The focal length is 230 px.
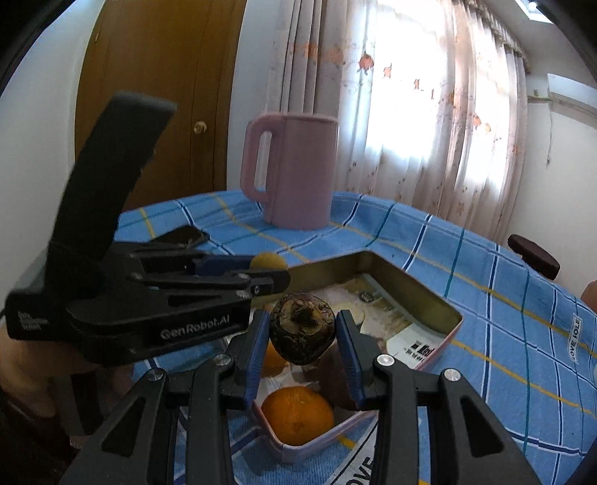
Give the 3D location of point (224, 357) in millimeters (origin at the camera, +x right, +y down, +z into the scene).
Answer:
(-29, 38, 78)

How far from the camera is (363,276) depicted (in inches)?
11.20

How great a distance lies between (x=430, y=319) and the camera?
209 millimetres

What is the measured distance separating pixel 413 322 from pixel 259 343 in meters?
0.200

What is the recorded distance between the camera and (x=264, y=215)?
44.0 centimetres

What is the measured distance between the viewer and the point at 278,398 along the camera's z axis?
0.118 meters

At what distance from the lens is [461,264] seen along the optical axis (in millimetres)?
324

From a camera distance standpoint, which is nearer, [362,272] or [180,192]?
[362,272]

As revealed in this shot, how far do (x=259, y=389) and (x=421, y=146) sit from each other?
55.20 inches

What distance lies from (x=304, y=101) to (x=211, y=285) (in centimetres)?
98.5

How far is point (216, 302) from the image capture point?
8.8 cm

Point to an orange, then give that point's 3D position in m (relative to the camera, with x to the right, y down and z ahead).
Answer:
[297,415], at (-0.002, 0.088, 0.105)

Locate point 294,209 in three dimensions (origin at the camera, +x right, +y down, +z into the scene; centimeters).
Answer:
(-1.2, -8.6, 40.9)

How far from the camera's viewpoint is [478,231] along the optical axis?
5.111ft

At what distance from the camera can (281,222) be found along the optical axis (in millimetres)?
422

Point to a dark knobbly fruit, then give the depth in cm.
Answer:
(302,327), 11.4 cm

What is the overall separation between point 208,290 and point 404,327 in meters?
0.205

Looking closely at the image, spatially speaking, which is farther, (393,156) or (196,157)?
(393,156)

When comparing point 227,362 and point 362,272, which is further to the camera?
point 362,272
